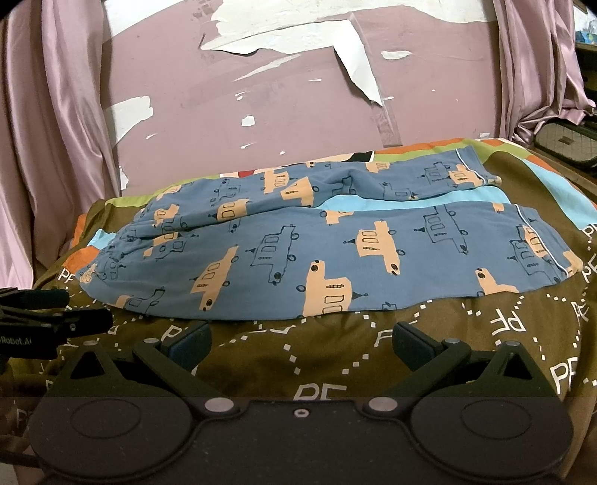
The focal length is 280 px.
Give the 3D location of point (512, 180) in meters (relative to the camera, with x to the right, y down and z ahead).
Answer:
(0.311, -0.114, 0.316)

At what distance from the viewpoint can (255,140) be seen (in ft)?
1.741

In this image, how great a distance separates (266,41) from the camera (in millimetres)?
416

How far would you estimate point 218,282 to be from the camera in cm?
27.7

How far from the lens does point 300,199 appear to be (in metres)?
0.366

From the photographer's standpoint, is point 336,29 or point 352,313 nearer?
point 352,313

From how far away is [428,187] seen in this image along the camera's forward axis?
0.356 meters

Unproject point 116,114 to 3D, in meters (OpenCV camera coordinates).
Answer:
(-0.410, -0.316, 0.455)

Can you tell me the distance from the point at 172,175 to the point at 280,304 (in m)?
0.467

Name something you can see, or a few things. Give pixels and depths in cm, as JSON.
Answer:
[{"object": "pants", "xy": [335, 257], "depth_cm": 27.5}]

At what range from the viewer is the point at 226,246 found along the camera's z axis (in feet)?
1.088

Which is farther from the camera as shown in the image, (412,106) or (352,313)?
(412,106)

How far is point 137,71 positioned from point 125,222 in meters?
0.326

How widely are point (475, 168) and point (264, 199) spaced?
1.097 feet

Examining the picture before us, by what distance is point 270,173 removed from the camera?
1.585 ft

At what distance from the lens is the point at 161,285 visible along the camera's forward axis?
292mm

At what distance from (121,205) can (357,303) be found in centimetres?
51.9
